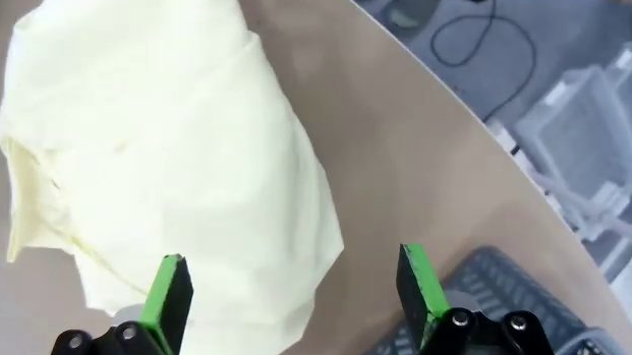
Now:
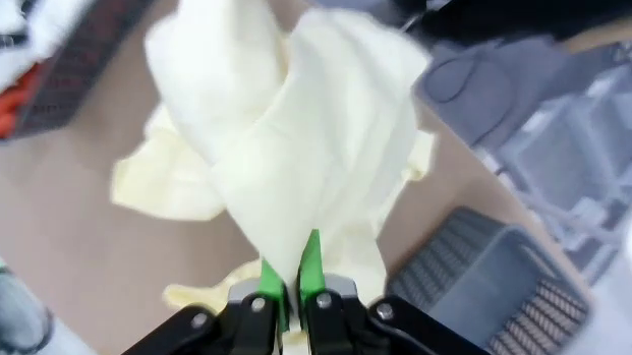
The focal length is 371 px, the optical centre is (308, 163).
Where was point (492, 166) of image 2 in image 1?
[508, 144]
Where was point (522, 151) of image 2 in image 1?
[542, 127]
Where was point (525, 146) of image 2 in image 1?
[546, 122]
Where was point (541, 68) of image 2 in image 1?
[565, 32]
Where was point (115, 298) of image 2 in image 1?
[10, 335]
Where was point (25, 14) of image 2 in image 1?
out of view
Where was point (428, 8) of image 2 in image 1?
out of view
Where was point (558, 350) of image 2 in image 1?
out of view
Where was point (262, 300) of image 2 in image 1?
on the gripper
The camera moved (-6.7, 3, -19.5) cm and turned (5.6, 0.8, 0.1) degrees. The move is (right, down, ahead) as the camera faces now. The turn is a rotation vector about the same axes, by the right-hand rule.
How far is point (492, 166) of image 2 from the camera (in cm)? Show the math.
Match in image 1: (508, 144)
Lens distortion: too large to triangulate
Estimated depth ≈ 131.9 cm
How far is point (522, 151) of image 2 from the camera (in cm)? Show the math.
Match in image 1: (542, 127)
Lens distortion: too large to triangulate
Estimated depth ≈ 120.5 cm
